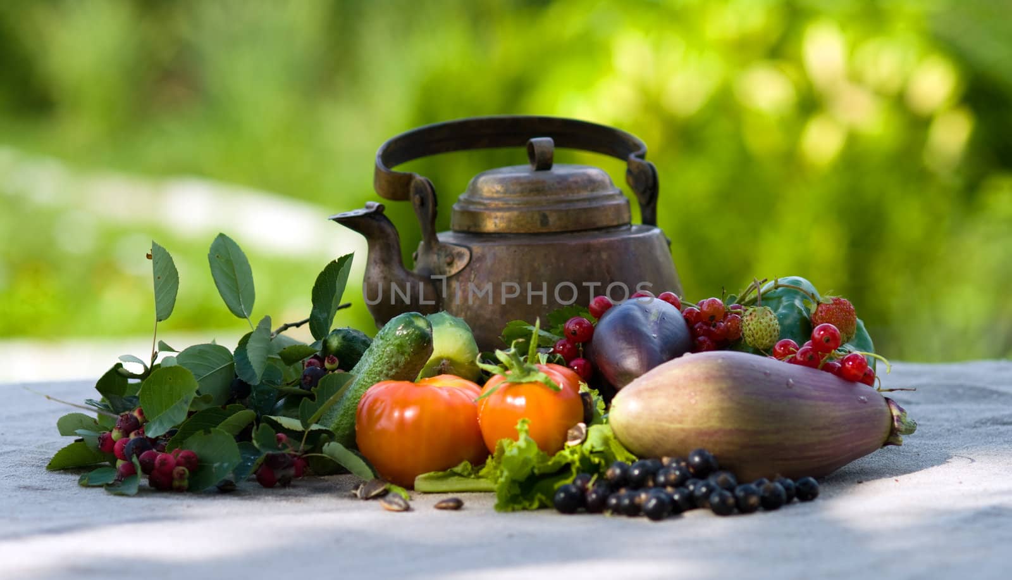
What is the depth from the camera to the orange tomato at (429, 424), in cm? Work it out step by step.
Edge pixels: (355, 433), (481, 433)
Actual size parallel to the image plane: about 6.6 cm
Size in pixels = 481 - 355 = 126 px
Focal length: about 2150 px
Distance from the camera = focal length * actual size / size in pixels = 2150 * 6.6 / 126 = 112.6 cm
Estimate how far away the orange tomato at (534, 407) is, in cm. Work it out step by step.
Edge pixels: (477, 409), (584, 409)
Actual size parallel to the image plane: about 5.4 cm
Size in pixels = 584 - 477 = 107 px
Distance from the camera = focal length * actual size / size in pixels = 2150 * 5.4 / 107 = 108.5 cm
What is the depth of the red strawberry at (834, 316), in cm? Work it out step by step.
Edge pixels: (813, 309), (856, 331)
Actual size parallel to the image plane: about 2.6 cm
Size in pixels = sqrt((856 - 813)^2 + (331 - 309)^2) = 48 px
Distance from the camera = focal length * actual size / size in pixels = 2150 * 2.6 / 48 = 116.5 cm
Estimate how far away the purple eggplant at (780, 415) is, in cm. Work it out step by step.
Edge pixels: (631, 382), (899, 444)
Actual size parallel to the image plane: about 13.7 cm
Size in pixels = sqrt((899 - 631)^2 + (444 - 382)^2) = 275 px
Distance from the camera = focal length * actual size / size in pixels = 2150 * 13.7 / 275 = 107.1 cm
